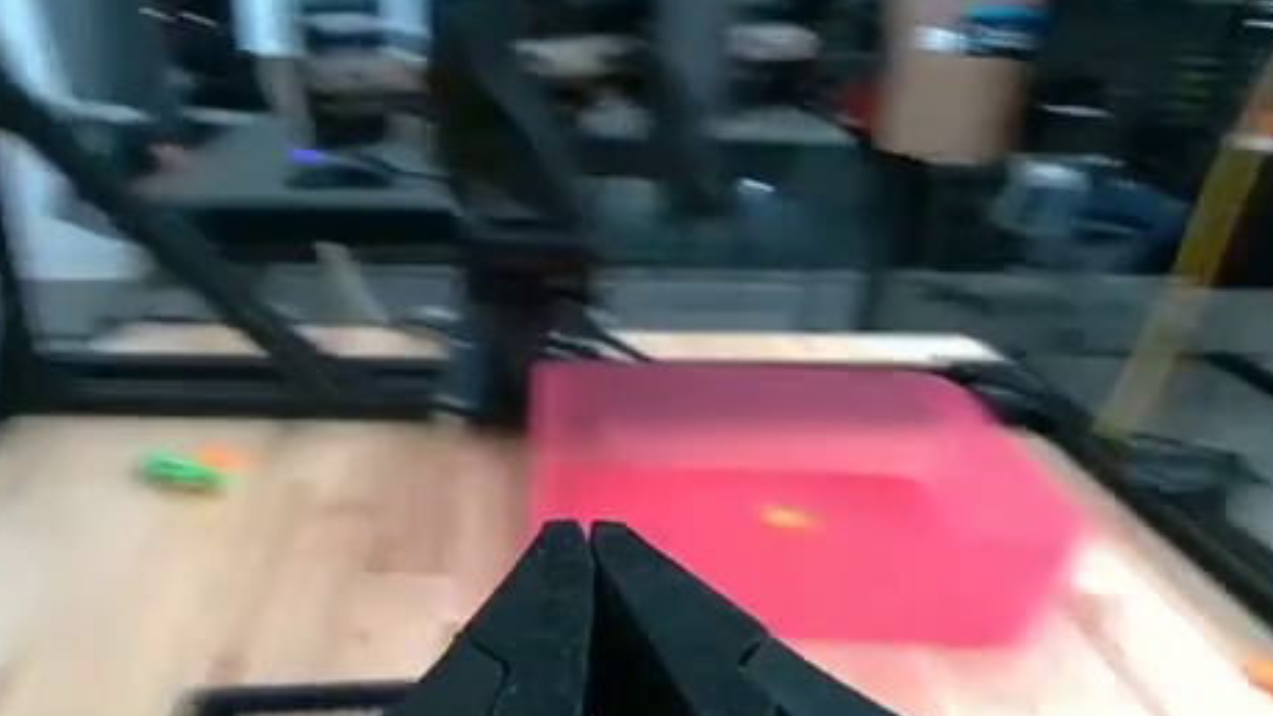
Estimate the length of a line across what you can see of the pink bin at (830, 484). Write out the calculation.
True span: about 25.6 cm
Edge pixels: (531, 487), (1082, 515)
Apparent span = sqrt((1082 - 531)^2 + (515 - 487)^2) = 552 px
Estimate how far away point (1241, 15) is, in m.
1.872
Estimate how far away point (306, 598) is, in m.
0.456
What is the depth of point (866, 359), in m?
0.736
